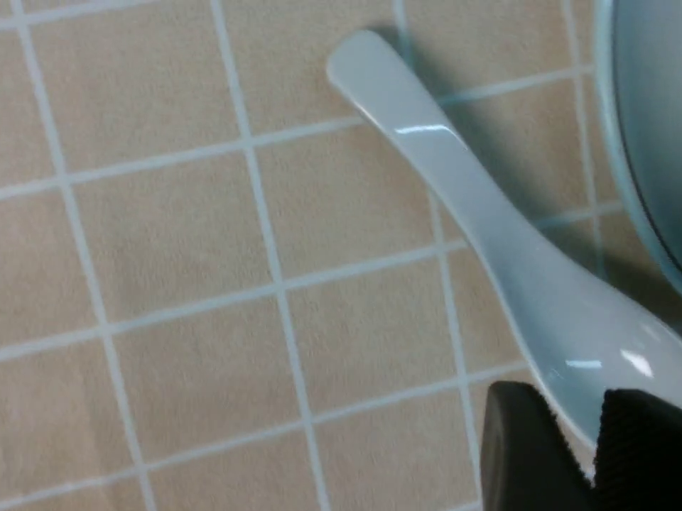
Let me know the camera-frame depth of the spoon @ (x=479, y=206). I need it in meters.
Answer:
0.166 meters
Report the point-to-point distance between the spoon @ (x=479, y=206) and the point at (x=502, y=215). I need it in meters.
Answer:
0.007 meters
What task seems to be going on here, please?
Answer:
The gripper seems to be getting ready to pick up a white spoon.
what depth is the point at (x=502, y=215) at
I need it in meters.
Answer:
0.168 meters
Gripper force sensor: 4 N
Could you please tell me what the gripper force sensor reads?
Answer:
The gripper force sensor reads 4 N.
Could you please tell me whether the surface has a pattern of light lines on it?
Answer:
Yes, light lines form a grid across the surface.
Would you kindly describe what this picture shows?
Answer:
A glossy white spoon lies on a tan surface with a pale grid, with part of a rounded pale bluish-grey object at the right edge and dark gripper fingers at the bottom.
